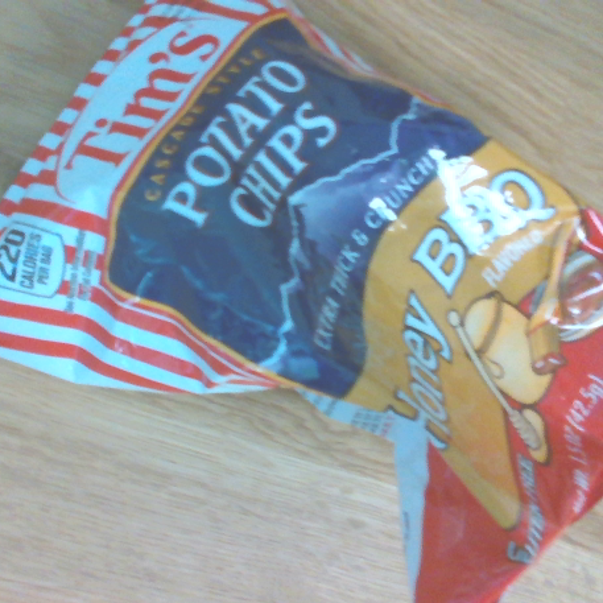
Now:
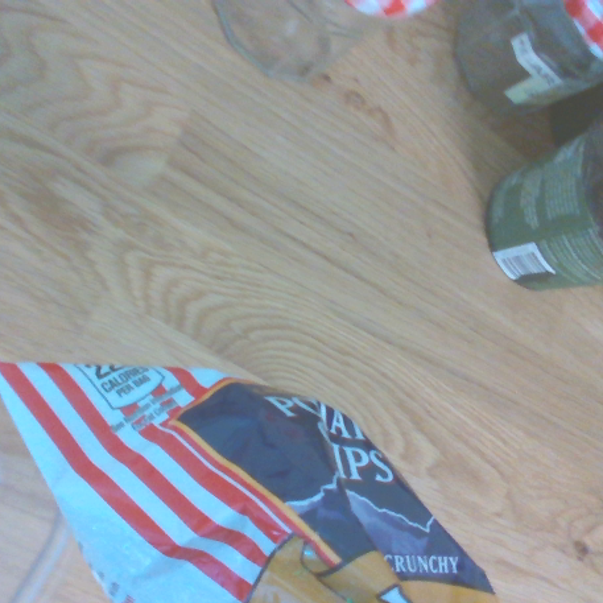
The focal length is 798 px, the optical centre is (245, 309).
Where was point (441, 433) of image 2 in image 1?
[438, 85]
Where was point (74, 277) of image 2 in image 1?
out of view
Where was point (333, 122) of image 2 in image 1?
out of view
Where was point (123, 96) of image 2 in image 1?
out of view
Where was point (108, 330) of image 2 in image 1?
out of view
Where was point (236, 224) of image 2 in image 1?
out of view
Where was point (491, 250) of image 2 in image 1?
out of view
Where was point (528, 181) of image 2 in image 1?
out of view
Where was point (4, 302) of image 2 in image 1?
out of view
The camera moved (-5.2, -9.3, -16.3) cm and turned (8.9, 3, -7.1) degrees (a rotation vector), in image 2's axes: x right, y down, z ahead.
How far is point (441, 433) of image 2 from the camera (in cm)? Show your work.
Match in image 1: (438, 85)
Lens distortion: small
Corrected for the turn = (438, 85) rotated by (-8.9, -3, 7.1) degrees = (407, 237)
Shift in y = 237 − 433 = -196 px
Pixels from centre = 237 − 309 = -72 px
Depth = (focal length × move down − pixels from centre × move ahead) ÷ shift = (798 × (-9.3) − (-72) × (-16.3)) ÷ (-196) = (-7421.4 − 1173.6) ÷ (-196) = -8595 ÷ (-196) = 43.9 cm
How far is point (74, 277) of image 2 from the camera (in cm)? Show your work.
Match in image 1: out of view, so can't triangulate
Depth by eye ≈ 36.1 cm
